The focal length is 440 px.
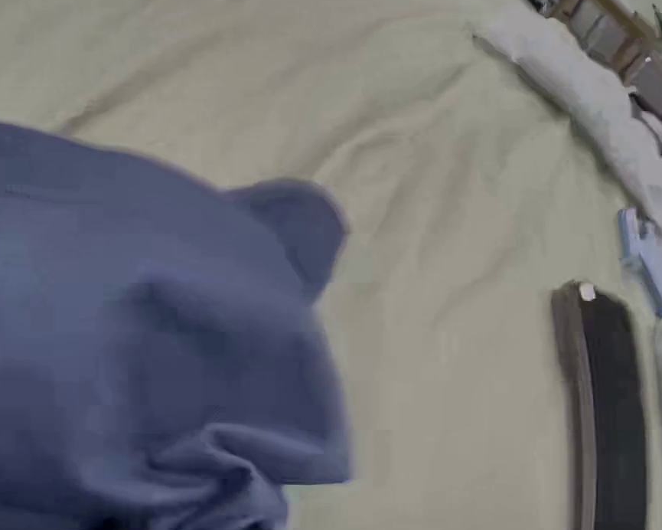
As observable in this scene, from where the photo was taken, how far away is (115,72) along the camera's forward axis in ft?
0.598

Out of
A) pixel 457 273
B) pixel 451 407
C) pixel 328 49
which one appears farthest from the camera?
pixel 328 49

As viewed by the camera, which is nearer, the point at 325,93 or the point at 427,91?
the point at 325,93

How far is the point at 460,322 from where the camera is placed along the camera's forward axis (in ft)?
0.628

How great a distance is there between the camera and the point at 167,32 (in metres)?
0.212

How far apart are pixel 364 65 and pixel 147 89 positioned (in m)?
0.141

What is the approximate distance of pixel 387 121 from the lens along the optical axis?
0.784 ft

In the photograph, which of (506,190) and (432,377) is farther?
(506,190)

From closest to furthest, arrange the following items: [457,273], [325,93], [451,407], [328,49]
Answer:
[451,407] → [457,273] → [325,93] → [328,49]

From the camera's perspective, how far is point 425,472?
0.492ft

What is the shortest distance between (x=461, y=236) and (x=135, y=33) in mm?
199

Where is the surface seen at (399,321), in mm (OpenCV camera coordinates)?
(28, 22, 176)

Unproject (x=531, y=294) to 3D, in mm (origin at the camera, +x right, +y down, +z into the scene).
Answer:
(110, 12, 228)

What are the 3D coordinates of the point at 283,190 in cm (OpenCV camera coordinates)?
(-1.9, -3.1, 18.2)

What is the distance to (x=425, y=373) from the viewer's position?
0.170 meters

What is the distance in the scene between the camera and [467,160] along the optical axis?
257mm

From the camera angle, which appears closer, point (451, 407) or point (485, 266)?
point (451, 407)

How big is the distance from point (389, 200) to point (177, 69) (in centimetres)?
12.0

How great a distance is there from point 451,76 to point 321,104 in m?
0.147

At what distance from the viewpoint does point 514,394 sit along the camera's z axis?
0.189m

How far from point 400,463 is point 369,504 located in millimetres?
19

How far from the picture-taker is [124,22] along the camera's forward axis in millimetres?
205

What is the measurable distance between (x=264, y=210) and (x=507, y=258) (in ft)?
0.446
